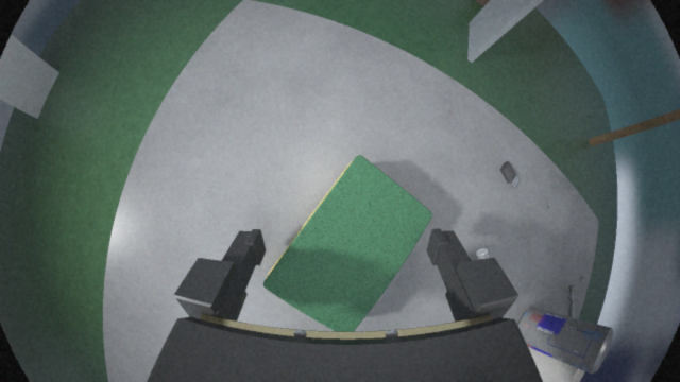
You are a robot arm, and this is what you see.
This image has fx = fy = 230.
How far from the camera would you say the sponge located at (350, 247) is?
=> The distance between the camera and the sponge located at (350, 247) comes out to 14.2 centimetres.
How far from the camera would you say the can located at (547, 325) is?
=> The distance between the camera and the can located at (547, 325) comes out to 15.0 centimetres.
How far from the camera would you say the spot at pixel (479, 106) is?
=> The distance between the camera and the spot at pixel (479, 106) comes out to 21.2 centimetres.
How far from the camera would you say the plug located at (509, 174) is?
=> The distance between the camera and the plug located at (509, 174) comes out to 19.8 centimetres.
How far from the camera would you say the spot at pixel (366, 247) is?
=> The distance between the camera and the spot at pixel (366, 247) comes out to 14.3 centimetres.
